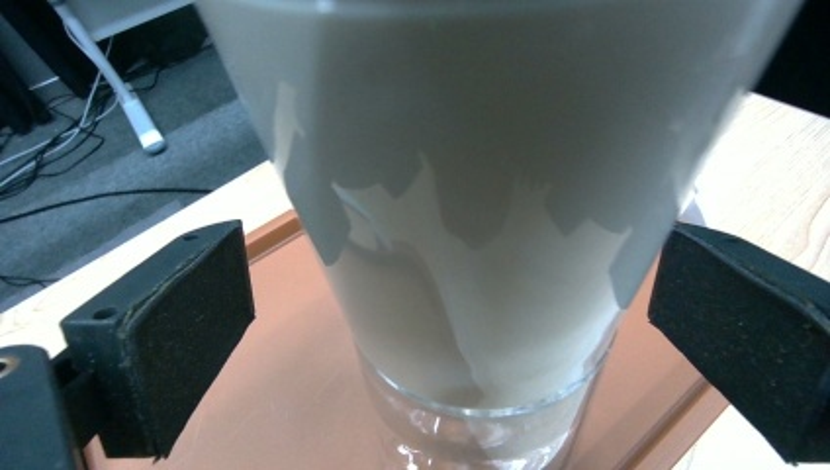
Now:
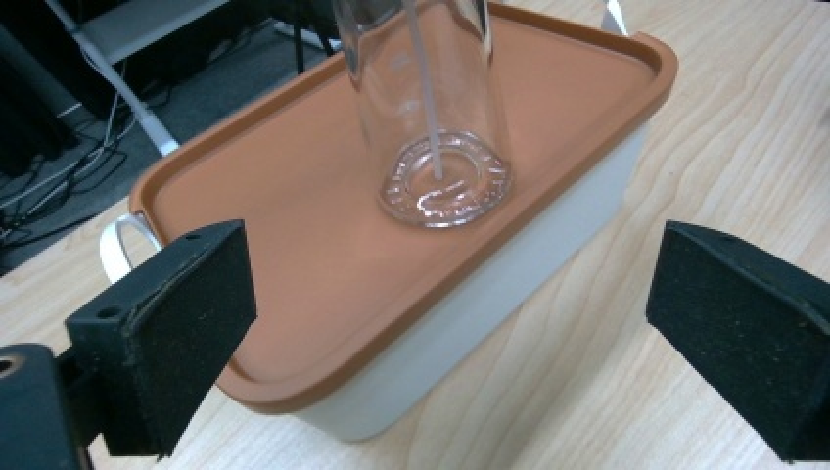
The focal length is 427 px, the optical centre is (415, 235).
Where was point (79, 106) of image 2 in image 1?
[55, 80]
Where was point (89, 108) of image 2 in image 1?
[66, 83]
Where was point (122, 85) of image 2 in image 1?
[105, 64]
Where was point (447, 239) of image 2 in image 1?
out of view
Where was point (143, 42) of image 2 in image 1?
[133, 21]
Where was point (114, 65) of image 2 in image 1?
[98, 43]
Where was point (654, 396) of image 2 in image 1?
out of view
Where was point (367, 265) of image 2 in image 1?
out of view
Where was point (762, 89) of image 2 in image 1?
[825, 248]
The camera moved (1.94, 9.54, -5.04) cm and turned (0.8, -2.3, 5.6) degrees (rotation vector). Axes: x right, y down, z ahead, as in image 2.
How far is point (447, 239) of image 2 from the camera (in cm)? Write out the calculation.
Same point in image 1: out of view, so can't triangulate
Depth ≈ 17.8 cm
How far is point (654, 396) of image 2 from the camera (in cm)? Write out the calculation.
Same point in image 1: out of view, so can't triangulate
Depth ≈ 20.5 cm
